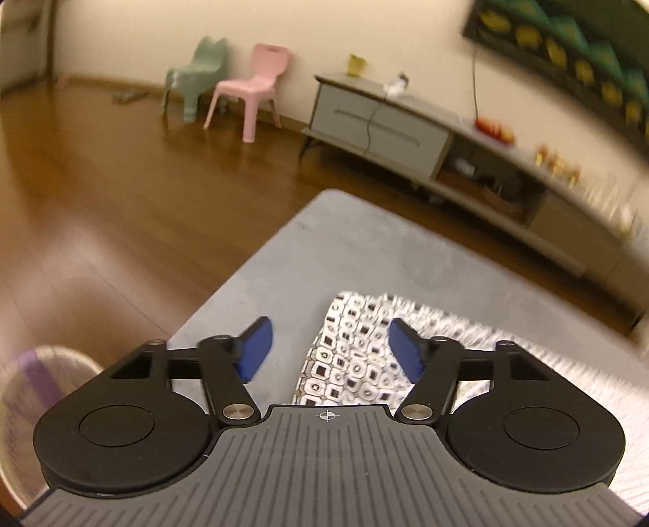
the spot at column 327, row 74 camera distance: 4.1 ft
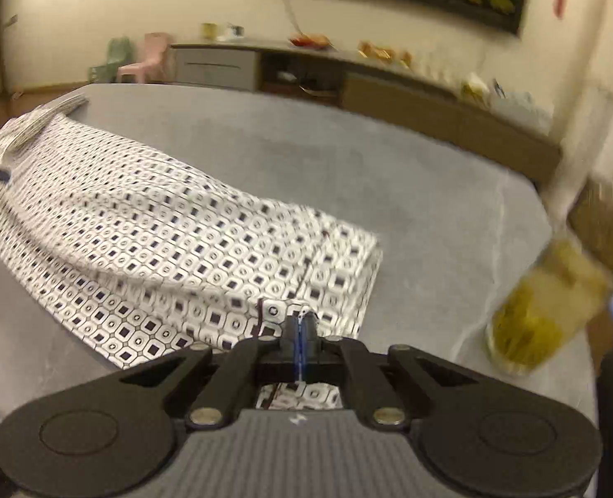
the spot at column 287, row 59 camera distance: 5.1 ft
